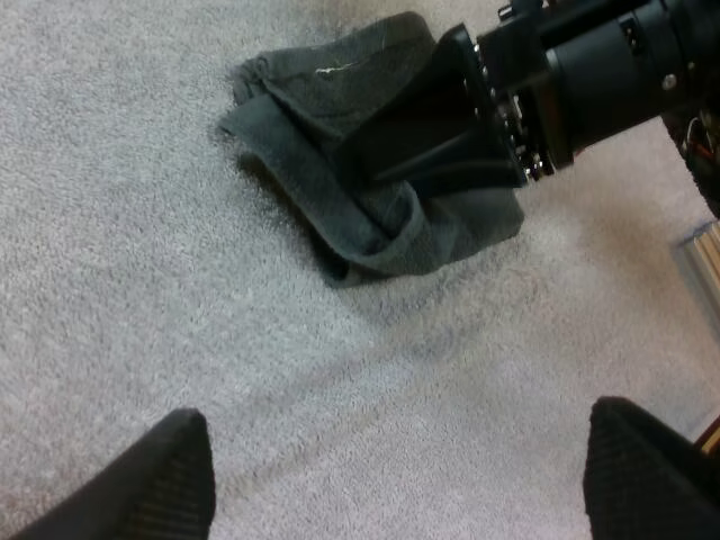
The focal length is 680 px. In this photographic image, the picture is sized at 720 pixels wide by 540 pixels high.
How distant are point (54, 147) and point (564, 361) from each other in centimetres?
31.2

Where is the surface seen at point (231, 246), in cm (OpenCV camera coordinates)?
(-7.0, -1.7, 33.4)

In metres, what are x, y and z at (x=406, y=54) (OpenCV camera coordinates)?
(0.019, -0.134, 0.405)

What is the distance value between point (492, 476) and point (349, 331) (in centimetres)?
11.4

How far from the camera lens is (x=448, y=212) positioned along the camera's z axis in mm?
363

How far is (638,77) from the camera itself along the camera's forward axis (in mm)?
264

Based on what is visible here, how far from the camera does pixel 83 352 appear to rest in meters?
0.282

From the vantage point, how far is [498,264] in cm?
43.2

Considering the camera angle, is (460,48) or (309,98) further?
(309,98)

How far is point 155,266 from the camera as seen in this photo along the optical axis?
0.311 meters

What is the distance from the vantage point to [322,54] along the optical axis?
0.386 m

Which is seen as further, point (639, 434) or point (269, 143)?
point (269, 143)

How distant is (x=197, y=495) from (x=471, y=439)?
297 millimetres

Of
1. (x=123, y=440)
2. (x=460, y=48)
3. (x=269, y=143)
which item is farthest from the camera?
(x=269, y=143)

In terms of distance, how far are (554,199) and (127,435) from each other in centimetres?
32.6

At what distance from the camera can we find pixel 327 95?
377mm

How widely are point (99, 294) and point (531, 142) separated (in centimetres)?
19.2

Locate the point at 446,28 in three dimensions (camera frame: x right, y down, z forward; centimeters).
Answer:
(5.0, -17.7, 48.1)

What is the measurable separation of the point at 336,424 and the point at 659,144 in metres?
0.406

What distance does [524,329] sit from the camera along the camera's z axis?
426 millimetres

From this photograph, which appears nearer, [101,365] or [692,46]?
[692,46]

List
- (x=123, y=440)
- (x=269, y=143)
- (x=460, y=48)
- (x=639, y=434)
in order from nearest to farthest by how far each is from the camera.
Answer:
(x=639, y=434) → (x=460, y=48) → (x=123, y=440) → (x=269, y=143)

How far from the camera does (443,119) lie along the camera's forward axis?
27.5 centimetres
